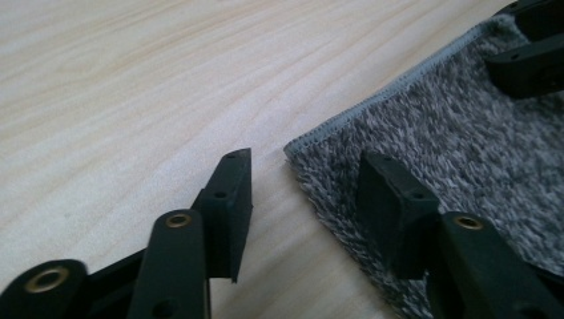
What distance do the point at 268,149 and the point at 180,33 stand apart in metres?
0.08

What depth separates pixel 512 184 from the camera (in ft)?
0.33

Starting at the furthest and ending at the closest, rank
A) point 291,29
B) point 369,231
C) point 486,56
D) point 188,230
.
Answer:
point 291,29 → point 486,56 → point 369,231 → point 188,230

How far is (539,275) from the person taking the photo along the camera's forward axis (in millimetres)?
59

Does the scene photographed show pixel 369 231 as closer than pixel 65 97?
Yes

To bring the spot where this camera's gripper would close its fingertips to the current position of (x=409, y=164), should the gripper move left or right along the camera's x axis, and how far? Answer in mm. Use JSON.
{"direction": "right", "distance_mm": 35}

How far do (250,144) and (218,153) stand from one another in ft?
0.04

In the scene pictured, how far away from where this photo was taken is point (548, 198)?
9.7 cm

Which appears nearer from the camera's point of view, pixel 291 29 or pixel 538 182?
pixel 538 182

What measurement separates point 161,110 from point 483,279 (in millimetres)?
123

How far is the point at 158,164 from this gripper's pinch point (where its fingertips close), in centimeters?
5.9

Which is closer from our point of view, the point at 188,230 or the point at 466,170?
the point at 188,230

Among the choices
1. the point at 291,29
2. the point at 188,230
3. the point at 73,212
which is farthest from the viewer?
the point at 291,29

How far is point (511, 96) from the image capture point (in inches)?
4.74

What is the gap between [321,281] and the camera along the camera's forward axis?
0.10 meters

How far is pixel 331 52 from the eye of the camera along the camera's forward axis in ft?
0.48

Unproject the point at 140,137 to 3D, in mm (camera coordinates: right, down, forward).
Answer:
(-59, -9, 120)

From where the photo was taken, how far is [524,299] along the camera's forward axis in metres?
0.05

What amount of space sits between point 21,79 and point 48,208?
6.4cm

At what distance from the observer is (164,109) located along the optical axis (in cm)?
12.6

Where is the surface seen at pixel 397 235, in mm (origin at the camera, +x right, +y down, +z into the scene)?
(28, 19, 71)

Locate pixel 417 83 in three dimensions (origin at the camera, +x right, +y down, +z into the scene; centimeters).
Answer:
(5.5, -3.1, 11.7)

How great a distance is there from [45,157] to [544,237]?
0.593 ft

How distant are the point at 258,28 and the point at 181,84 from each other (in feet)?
0.17

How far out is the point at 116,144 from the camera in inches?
4.65

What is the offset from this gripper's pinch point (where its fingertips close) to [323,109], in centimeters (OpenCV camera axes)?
(0.9, -3.0, 1.9)

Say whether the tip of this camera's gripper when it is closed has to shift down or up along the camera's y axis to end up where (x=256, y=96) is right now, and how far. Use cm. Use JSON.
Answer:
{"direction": "up", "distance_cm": 3.6}
